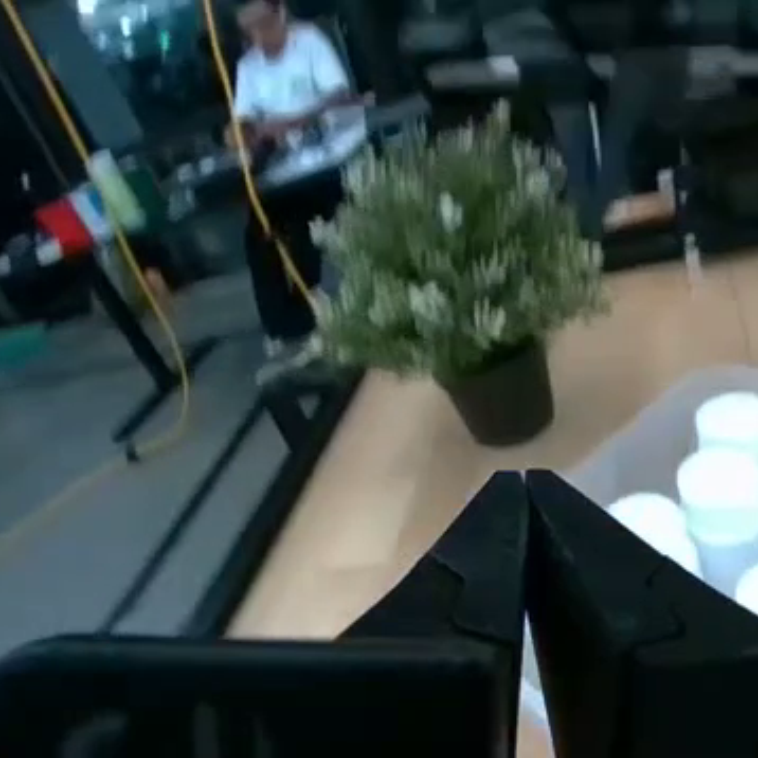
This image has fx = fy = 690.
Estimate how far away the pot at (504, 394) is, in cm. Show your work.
True span ≈ 6.6 cm
Edge pixels: (462, 419), (548, 380)
Span in the image = √((548 − 462)² + (419 − 380)²) = 94 px
Depth = focal length × true span ÷ span in the image = 690 × 6.6 ÷ 94 = 48.4 cm
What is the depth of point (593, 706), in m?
0.07
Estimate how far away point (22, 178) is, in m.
3.60
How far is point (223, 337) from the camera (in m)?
3.15
